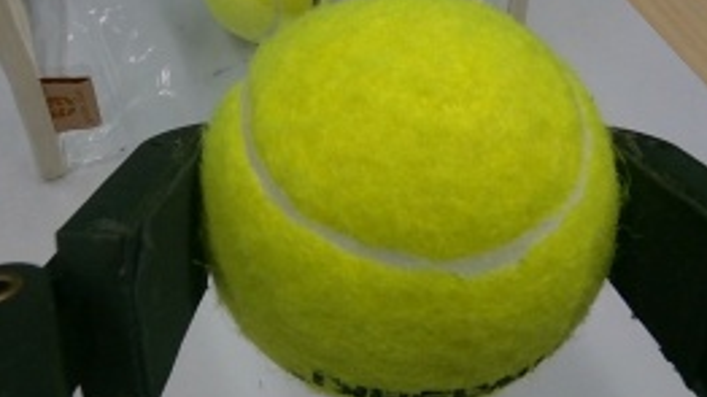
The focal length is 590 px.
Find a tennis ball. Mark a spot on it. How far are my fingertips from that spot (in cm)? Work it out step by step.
Where the fingertips would meet: at (398, 174), depth: about 11.2 cm
Tennis ball: at (411, 190), depth: about 5.5 cm
Ahead = object depth - fingertip depth = 5.5 - 11.2 = -5.7 cm
Right of the fingertips: about -0.3 cm
Down from the fingertips: about -0.3 cm
Straight-line distance = sqrt(ahead^2 + right^2 + down^2) = sqrt((-5.7)^2 + (-0.3)^2 + (-0.3)^2) = 5.7 cm
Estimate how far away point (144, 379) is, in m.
0.07
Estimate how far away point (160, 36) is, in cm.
30.6
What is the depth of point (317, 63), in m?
0.06
